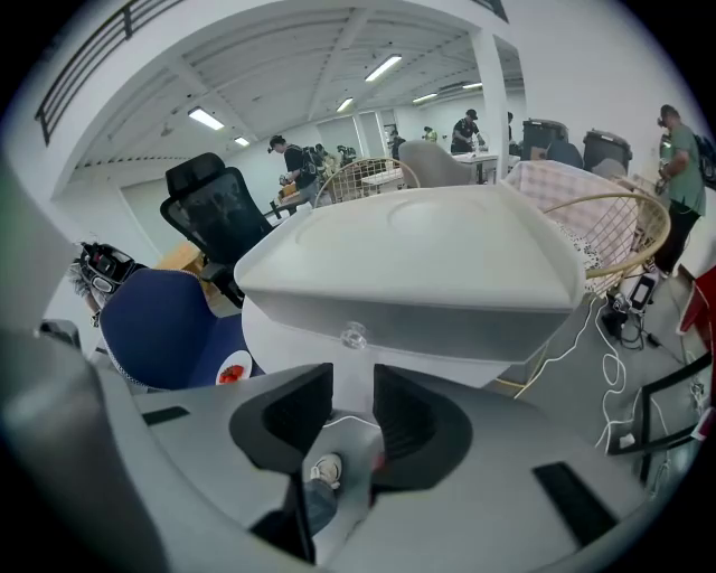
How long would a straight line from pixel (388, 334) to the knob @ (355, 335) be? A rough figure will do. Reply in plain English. Just about 2 cm.
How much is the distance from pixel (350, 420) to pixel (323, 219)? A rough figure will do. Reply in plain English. The distance is about 78 cm.
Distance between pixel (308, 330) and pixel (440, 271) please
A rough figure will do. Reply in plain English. Around 11 cm.
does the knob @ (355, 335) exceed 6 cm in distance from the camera Yes.
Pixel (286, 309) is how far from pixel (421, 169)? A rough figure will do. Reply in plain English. I get 100 cm.
